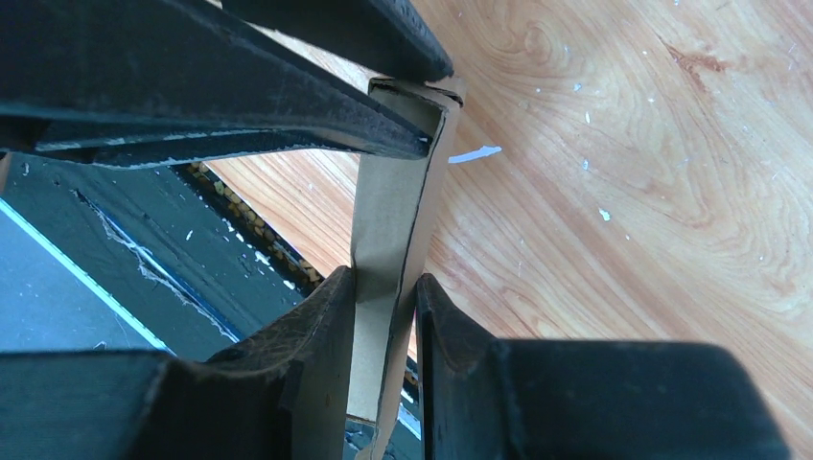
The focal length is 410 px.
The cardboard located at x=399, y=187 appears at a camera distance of 12.4 centimeters.
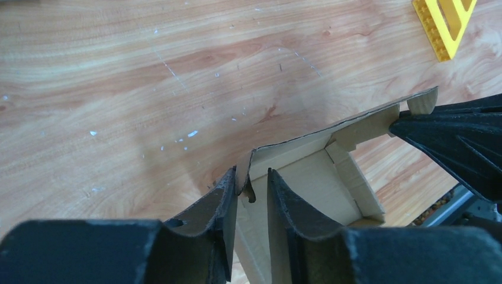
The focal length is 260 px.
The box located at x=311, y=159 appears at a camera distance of 23.5 centimeters.
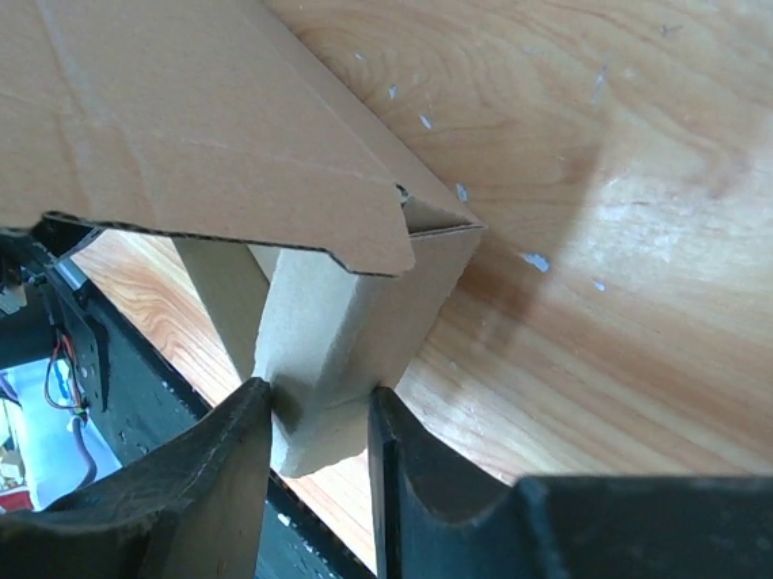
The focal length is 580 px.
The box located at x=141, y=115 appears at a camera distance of 8.9 centimeters.
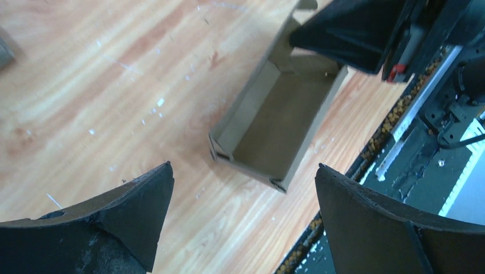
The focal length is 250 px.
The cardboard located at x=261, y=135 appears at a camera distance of 25.8 centimeters.
